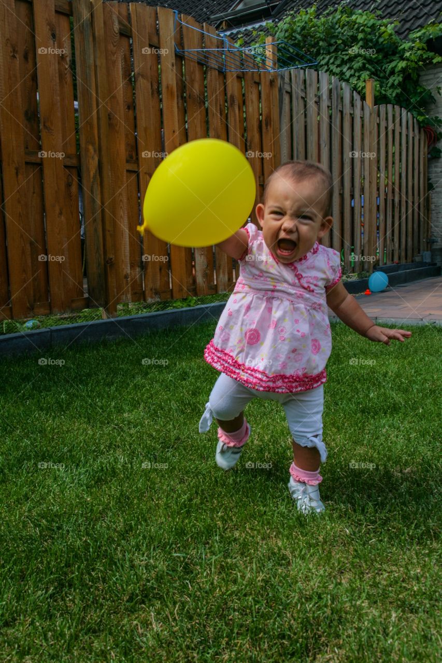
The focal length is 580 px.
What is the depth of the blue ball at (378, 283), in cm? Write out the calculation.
Endpoints: (377, 271), (377, 293)
True size: about 27.8 cm
Size in the image = 293 - 271 = 22 px
Depth = focal length * true size / size in the image = 580 * 27.8 / 22 = 732.9 cm
